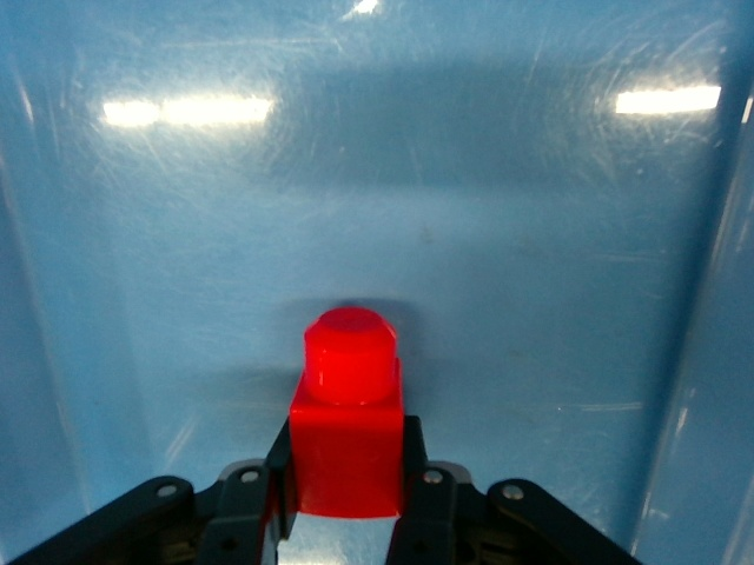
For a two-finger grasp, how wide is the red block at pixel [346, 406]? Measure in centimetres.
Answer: 3.1 cm or so.
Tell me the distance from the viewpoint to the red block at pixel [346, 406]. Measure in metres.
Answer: It's roughly 0.126 m from the lens.
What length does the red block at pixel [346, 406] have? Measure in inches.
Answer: It comes to about 2.4 in.
